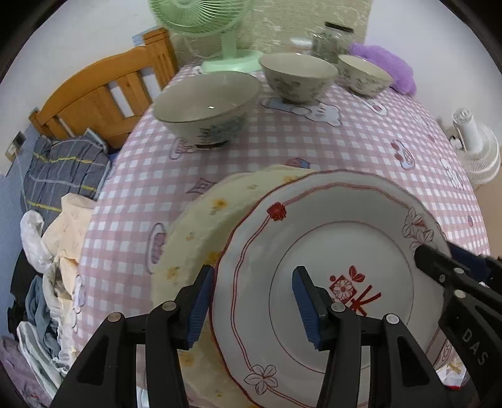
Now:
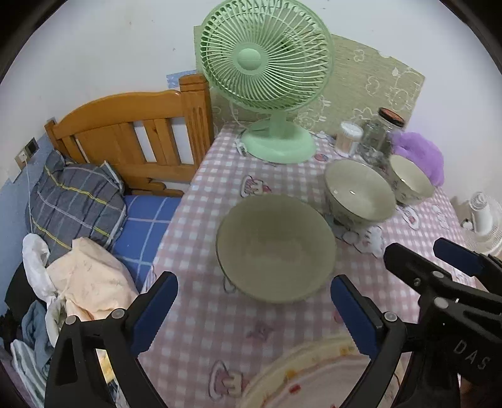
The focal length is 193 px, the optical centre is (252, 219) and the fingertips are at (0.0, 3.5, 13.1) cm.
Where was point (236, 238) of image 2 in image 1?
[173, 105]
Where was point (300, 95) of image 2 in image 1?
[232, 11]
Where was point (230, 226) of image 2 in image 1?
[167, 99]
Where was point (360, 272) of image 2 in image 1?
[313, 134]
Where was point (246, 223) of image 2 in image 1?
[183, 96]
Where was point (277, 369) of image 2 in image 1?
[201, 200]
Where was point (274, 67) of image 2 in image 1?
out of view
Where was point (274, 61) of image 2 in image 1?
out of view
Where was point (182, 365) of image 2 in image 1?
[124, 236]
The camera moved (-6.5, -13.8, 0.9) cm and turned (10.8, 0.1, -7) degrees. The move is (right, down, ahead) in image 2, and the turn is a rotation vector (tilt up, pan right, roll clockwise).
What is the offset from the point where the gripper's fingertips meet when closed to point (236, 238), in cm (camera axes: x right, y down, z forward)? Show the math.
Match in image 1: (173, 105)
Lens distortion: too large to triangulate
Estimated depth ~ 21.4 cm
Right of the camera = (x - centre x) * depth / focal length = (236 - 252) * 21.4 / 193 = -1.8 cm
Down from the camera = (y - centre y) * depth / focal length = (238 - 219) * 21.4 / 193 = 2.1 cm
From the fingertips = (right, down, depth) - fingertips = (-1.8, 2.1, 21.4) - (0.0, 3.5, 13.1) = (-1.8, -1.4, 8.3) cm
Would closing now pinch that exact spot? no
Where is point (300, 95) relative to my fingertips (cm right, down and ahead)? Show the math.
Match in image 1: (232, 11)
Lens distortion: too large to triangulate
Estimated depth ~ 23.5 cm
Right of the camera ~ 7.0 cm
Down from the camera ~ -18.2 cm
From the fingertips = (right, down, depth) - fingertips = (7.0, -18.2, 23.5) - (0.0, 3.5, 13.1) = (7.0, -21.7, 10.4) cm
Would closing now pinch that exact spot? no
